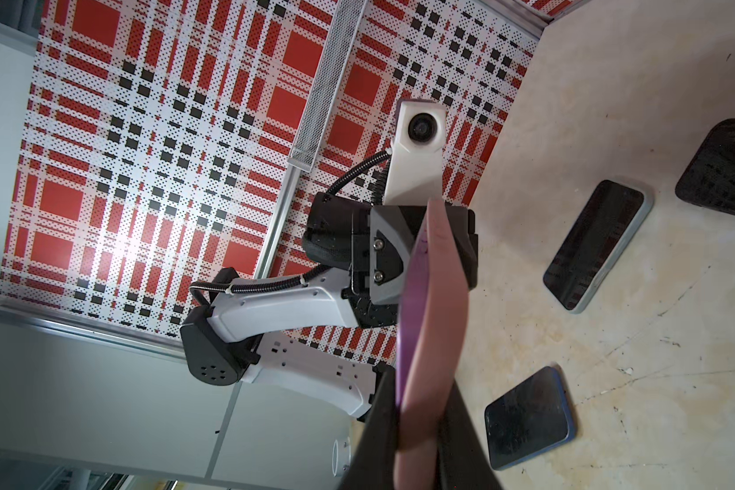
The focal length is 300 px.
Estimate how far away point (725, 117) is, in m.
0.273
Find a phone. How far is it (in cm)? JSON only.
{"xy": [617, 208], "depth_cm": 33.3}
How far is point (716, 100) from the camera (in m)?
0.285
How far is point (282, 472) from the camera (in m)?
0.941
